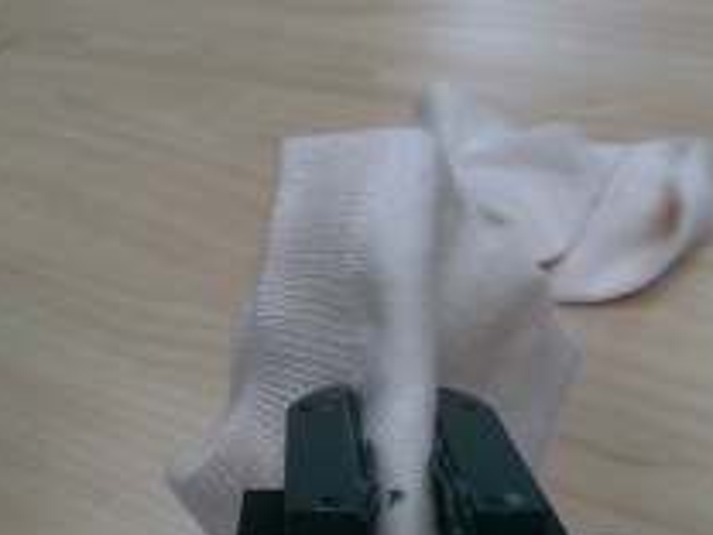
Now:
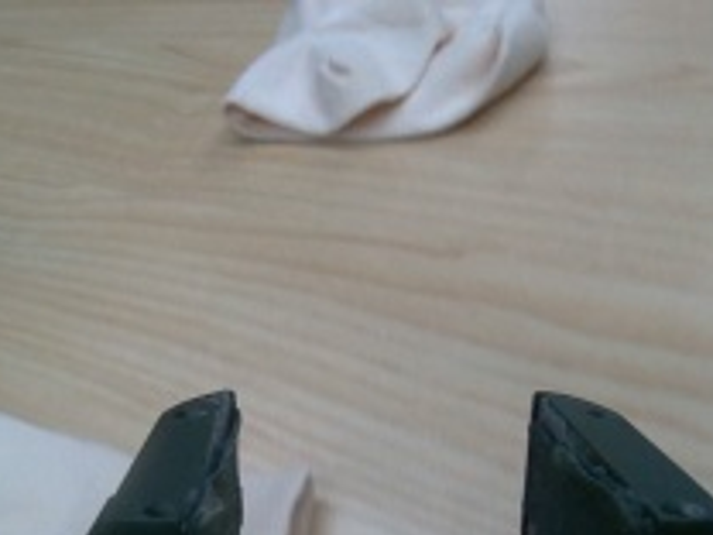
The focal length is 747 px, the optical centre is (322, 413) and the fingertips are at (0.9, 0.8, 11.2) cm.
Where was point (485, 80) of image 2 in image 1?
[660, 248]
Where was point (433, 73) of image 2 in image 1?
[592, 231]
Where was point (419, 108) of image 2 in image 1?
[577, 270]
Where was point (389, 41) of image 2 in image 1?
[538, 185]
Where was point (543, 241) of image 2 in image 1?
out of view
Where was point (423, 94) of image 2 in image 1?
[581, 254]
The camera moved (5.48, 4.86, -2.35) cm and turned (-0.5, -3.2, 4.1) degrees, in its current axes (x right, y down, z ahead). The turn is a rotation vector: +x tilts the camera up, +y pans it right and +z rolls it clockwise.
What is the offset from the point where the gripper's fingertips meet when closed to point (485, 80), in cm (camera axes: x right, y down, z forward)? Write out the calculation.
Same point in image 1: (660, 248)
Lens distortion: small
Without the rotation = (660, 248) rotated by (0.5, 3.2, -4.1) degrees = (699, 211)
Disparity in x = 699 − 485 = 214 px
Pixels from centre = 699 − 322 = 377 px
Depth = (focal length × move right − pixels from centre × move ahead) / disparity = (747 × 5.48 − 377 × (-2.35)) / 214 = (4093.56 − (-885.95)) / 214 = 4979.51 / 214 = 23.3 cm
Right of the camera = (x − centre x) × depth / focal length = (485 − 322) × 23.3 / 747 = 5.1 cm
Down from the camera = (y − centre y) × depth / focal length = (80 − 413) × 23.3 / 747 = -10.4 cm
Offset = (right, down, depth) − fingertips = (5.1, -10.4, 23.3) − (0.9, 0.8, 11.2) = (4.2, -11.2, 12.1) cm
Between the fingers? no
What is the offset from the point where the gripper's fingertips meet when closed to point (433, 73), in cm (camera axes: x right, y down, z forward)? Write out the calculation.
Same point in image 1: (592, 231)
Lens distortion: small
Without the rotation = (592, 231) rotated by (0.5, 3.2, -4.1) degrees = (626, 199)
Disparity in x = 626 − 433 = 193 px
Pixels from centre = 626 − 322 = 304 px
Depth = (focal length × move right − pixels from centre × move ahead) / disparity = (747 × 5.48 − 304 × (-2.35)) / 193 = (4093.56 − (-714.4)) / 193 = 4807.96 / 193 = 24.9 cm
Right of the camera = (x − centre x) × depth / focal length = (433 − 322) × 24.9 / 747 = 3.7 cm
Down from the camera = (y − centre y) × depth / focal length = (73 − 413) × 24.9 / 747 = -11.3 cm
Offset = (right, down, depth) − fingertips = (3.7, -11.3, 24.9) − (0.9, 0.8, 11.2) = (2.8, -12.1, 13.7) cm
Between the fingers? no
